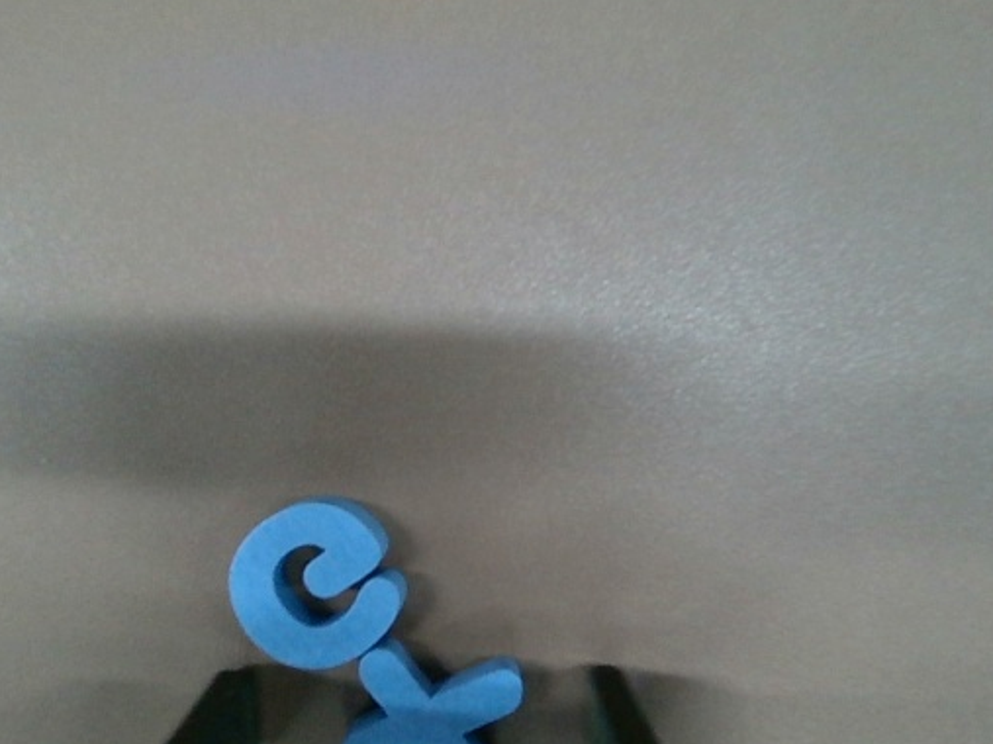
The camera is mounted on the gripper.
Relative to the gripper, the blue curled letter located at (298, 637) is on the left.
